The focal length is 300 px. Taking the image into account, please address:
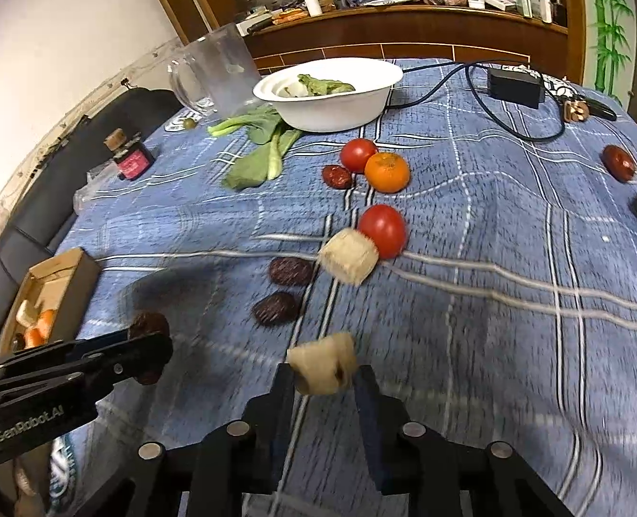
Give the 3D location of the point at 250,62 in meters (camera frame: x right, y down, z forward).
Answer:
(-0.090, -0.268, 0.325)

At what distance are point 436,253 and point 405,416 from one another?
10.9 cm

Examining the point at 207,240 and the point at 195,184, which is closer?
the point at 207,240

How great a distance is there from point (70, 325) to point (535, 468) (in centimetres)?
38.6

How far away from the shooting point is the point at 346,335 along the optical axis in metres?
0.128

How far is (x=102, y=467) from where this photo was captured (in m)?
0.130

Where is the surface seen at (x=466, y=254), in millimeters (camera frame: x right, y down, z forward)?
(85, -4, 154)

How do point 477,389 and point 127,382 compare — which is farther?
point 127,382

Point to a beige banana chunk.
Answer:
(323, 370)

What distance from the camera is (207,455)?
2.28 inches

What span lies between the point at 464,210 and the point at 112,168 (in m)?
0.962

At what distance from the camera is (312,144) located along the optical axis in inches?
10.86

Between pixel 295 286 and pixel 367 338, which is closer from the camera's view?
pixel 367 338

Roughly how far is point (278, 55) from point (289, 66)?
65mm

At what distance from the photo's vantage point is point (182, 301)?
200 mm

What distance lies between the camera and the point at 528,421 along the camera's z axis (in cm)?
9.2

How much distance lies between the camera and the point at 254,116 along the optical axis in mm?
328

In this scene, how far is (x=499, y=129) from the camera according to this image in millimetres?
219

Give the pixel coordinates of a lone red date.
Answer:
(618, 163)
